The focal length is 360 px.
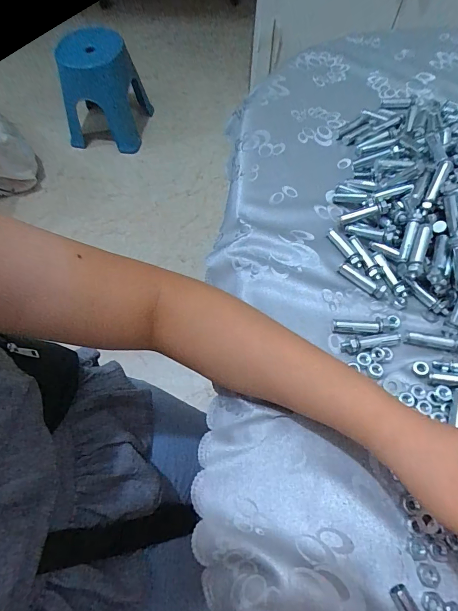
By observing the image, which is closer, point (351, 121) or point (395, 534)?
point (395, 534)

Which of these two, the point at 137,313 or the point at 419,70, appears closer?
the point at 137,313

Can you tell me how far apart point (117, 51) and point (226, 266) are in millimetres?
1430

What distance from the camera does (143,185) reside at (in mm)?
1403

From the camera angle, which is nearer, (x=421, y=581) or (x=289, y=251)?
(x=421, y=581)

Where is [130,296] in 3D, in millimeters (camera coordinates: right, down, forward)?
(-81, -8, 297)

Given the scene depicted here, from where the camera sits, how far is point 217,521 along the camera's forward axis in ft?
0.886

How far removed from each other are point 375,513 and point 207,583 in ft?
0.450

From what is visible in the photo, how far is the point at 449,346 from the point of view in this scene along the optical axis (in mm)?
330

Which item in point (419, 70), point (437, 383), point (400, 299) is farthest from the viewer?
point (419, 70)

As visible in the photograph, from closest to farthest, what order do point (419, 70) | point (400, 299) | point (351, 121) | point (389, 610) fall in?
point (389, 610) → point (400, 299) → point (351, 121) → point (419, 70)

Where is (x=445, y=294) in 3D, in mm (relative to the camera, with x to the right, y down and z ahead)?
(209, -11, 347)

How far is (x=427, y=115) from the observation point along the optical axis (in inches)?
17.82

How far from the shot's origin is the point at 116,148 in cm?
151.7

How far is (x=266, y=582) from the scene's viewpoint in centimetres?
25.0

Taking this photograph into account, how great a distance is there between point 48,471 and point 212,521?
0.153 m

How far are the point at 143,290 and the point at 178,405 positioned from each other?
0.326m

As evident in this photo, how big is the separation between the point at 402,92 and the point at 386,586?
59.5cm

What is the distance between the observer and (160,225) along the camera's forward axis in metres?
1.366

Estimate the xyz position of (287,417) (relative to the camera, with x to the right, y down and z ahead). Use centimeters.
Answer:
(4.9, 9.4, 30.3)

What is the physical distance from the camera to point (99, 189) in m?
1.416

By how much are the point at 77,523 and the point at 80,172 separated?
1415 mm

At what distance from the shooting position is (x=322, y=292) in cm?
35.8
